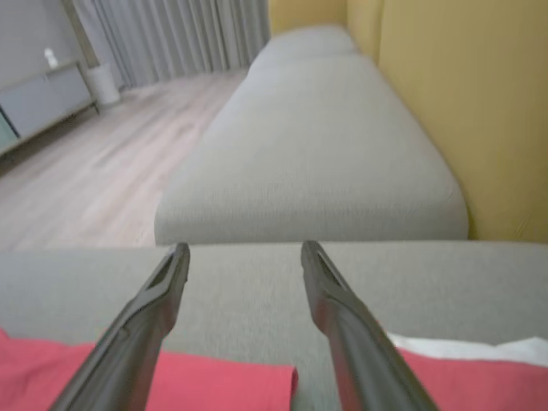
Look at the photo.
* **deeper object, the spot at pixel (507, 196) vs the garment at pixel (19, 360):** the spot at pixel (507, 196)
* **lens-to-spot at pixel (77, 109) distance:** 2.353 m
* **dist the garment at pixel (19, 360) to the spot at pixel (307, 114):** 0.686 m
